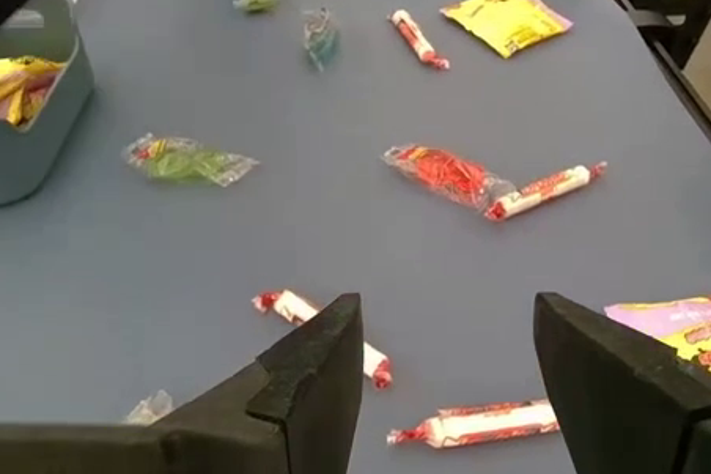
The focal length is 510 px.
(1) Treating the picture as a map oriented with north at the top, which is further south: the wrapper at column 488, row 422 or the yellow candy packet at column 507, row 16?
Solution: the wrapper
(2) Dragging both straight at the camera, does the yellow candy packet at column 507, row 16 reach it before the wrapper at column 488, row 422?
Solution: no
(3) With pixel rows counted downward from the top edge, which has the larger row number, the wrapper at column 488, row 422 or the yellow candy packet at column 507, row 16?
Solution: the wrapper
